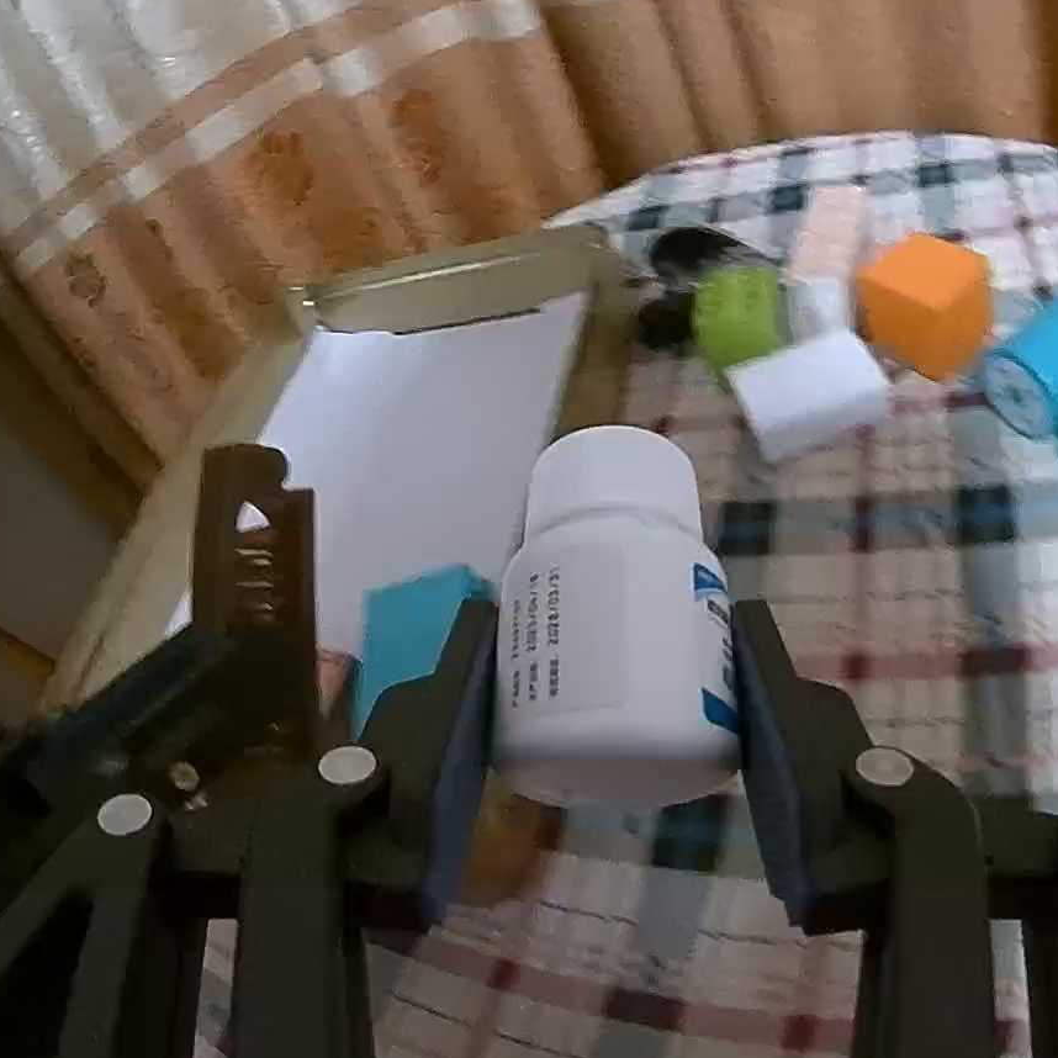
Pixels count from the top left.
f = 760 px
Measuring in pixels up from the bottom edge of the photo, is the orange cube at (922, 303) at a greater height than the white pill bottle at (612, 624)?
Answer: yes
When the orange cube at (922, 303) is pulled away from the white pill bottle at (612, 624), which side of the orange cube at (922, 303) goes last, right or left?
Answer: left
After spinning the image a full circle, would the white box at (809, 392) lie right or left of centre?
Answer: right
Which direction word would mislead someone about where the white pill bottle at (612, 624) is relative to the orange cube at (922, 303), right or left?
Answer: right
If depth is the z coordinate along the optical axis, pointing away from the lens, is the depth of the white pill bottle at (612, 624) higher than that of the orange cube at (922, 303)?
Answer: no
